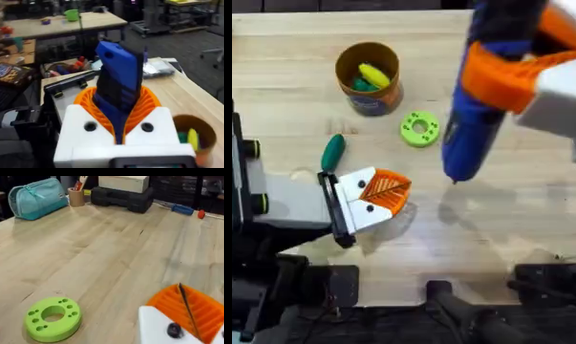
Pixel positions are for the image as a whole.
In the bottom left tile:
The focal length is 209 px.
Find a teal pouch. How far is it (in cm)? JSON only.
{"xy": [36, 198], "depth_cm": 67.7}
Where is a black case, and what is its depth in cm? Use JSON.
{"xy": [121, 196], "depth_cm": 81.8}
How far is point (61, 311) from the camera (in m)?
0.36
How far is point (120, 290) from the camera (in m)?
0.43
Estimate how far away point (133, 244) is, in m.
0.60
